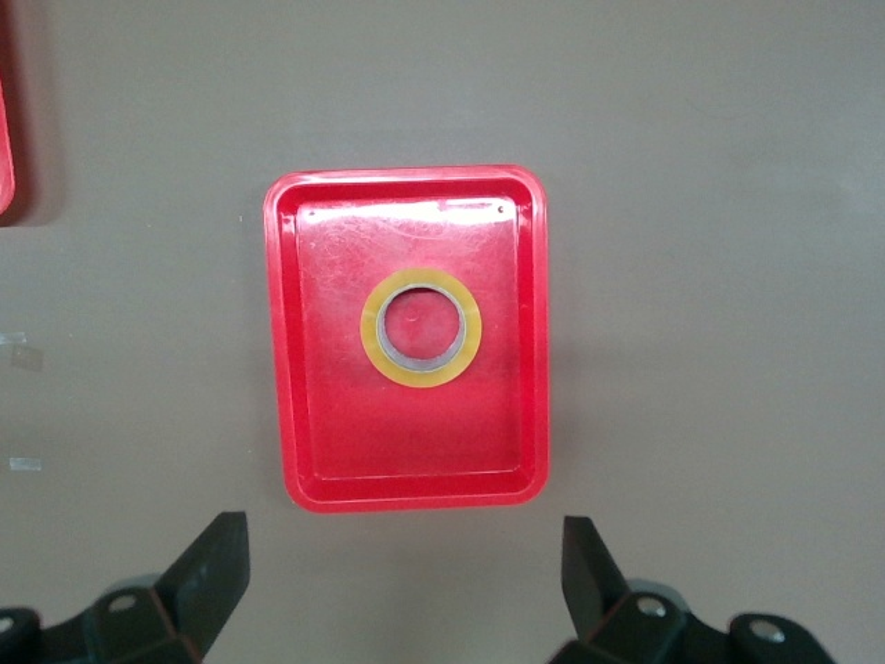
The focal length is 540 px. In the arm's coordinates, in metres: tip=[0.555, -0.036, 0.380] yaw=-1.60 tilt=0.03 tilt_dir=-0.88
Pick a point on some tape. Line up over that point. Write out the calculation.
Tape: pixel (422, 378)
Spot straight below the gripper: (424, 355)
Offset right in the picture ~ -0.002 m
Offset up in the picture ~ -0.015 m
Picture right, in the arm's axes = (cos(yaw), sin(yaw)) = (cos(-1.60), sin(-1.60)) = (-0.029, -1.000)
Picture up, in the arm's axes = (-sin(yaw), cos(yaw)) = (1.000, -0.029)
Move = offset right * picture right + offset up * picture up = -0.002 * (-0.029, -1.000) + (-0.015) * (1.000, -0.029) = (-0.015, 0.002) m
New position = tip + move = (0.555, -0.036) + (-0.015, 0.002) = (0.540, -0.034) m
Length of the move = sqrt((-0.015)**2 + 0.002**2) = 0.015 m
Lined up to begin with (within 0.02 m)? 0.015 < 0.02, so yes
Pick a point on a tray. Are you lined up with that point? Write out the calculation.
Tray: pixel (332, 443)
Spot straight below the gripper: (424, 355)
Offset right in the picture ~ -0.098 m
Offset up in the picture ~ -0.091 m
Picture right, in the arm's axes = (cos(yaw), sin(yaw)) = (cos(-1.60), sin(-1.60)) = (-0.029, -1.000)
Picture up, in the arm's axes = (-sin(yaw), cos(yaw)) = (1.000, -0.029)
Move = offset right * picture right + offset up * picture up = -0.098 * (-0.029, -1.000) + (-0.091) * (1.000, -0.029) = (-0.088, 0.101) m
New position = tip + move = (0.555, -0.036) + (-0.088, 0.101) = (0.467, 0.065) m
Length of the move = sqrt((-0.088)**2 + 0.101**2) = 0.134 m
Lined up (within 0.02 m)? 0.134 >= 0.02, so no
